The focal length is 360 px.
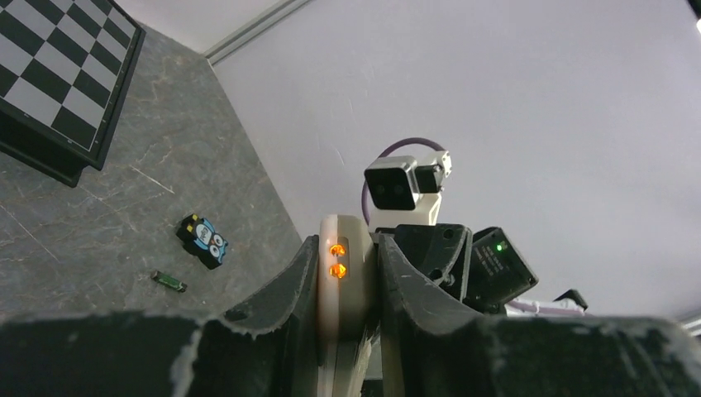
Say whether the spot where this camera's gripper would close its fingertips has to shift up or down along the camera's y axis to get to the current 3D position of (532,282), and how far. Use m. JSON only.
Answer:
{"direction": "down", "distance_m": 0.050}

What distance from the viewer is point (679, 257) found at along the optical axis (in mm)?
738

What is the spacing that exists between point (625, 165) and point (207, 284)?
2.693 feet

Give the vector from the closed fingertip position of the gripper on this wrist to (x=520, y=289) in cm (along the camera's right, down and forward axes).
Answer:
(13.9, 5.7, 14.8)

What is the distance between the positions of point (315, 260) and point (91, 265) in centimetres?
32.3

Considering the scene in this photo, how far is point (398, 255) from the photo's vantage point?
0.388 ft

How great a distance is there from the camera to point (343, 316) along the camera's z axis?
10.6cm

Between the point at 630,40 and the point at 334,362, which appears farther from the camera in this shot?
the point at 630,40

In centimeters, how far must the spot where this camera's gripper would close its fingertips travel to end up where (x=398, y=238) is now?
13.3

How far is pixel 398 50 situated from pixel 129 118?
0.559 meters

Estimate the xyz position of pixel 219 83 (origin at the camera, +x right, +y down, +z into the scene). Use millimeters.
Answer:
(-315, -269, 821)

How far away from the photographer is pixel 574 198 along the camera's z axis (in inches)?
29.89

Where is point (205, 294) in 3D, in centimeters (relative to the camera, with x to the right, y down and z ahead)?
(-19.1, 12.0, 45.0)

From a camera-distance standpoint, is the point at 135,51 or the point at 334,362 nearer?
the point at 334,362

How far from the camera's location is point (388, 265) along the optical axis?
0.360 feet

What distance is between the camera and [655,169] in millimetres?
727

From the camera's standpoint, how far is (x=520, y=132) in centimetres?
76.5

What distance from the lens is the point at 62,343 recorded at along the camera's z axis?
0.108 feet

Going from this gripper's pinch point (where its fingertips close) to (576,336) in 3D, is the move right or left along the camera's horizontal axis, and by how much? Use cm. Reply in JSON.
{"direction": "right", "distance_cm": 2.3}

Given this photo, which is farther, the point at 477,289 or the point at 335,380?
the point at 477,289

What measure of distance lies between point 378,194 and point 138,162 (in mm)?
331

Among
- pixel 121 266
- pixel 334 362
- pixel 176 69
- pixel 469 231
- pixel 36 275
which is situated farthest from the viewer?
pixel 176 69

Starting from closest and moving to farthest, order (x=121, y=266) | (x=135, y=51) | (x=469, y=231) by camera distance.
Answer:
(x=469, y=231) < (x=121, y=266) < (x=135, y=51)

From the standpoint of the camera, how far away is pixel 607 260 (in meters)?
0.761

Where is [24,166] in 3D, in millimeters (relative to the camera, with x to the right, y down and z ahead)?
(-298, -30, 318)

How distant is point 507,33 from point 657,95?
12.65 inches

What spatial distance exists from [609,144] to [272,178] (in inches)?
29.23
